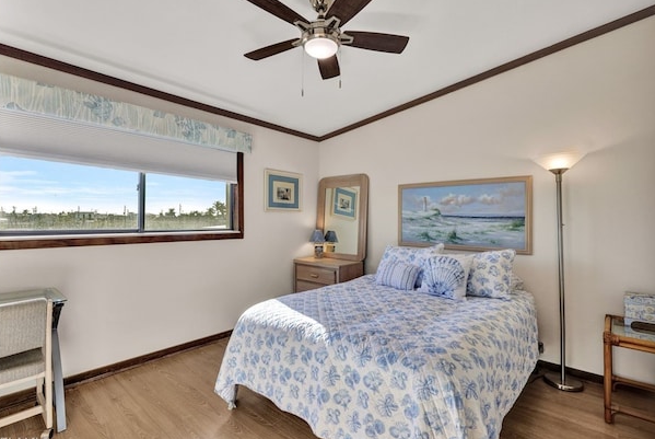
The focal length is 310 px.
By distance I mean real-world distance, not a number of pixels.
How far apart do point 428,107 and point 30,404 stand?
169 inches

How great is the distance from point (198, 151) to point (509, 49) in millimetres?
3018

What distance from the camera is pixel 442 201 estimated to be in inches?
132

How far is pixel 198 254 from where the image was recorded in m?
3.18

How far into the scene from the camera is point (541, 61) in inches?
110

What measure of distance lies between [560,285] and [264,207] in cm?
304

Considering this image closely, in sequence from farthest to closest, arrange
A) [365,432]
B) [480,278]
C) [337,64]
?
[480,278] > [337,64] > [365,432]

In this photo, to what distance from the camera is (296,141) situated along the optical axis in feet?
13.8

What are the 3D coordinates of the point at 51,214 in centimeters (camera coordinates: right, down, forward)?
(-214, -4, 239)

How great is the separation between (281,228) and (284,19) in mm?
2655

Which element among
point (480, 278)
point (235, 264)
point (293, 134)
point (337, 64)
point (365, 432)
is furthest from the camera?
point (293, 134)

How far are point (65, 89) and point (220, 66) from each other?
1.13 meters

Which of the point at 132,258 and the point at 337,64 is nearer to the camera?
the point at 337,64

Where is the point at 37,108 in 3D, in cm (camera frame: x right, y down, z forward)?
(-204, -78, 218)

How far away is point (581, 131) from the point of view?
263 cm

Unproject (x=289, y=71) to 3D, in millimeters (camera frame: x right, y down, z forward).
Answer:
(-334, -1281, 2713)

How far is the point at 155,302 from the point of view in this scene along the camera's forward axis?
2.87 m

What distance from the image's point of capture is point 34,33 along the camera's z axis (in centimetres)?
201

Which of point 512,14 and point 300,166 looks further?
point 300,166

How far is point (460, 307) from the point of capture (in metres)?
2.27

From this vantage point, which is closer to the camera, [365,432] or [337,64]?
[365,432]

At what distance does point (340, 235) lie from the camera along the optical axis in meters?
4.18

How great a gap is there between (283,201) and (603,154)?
318cm
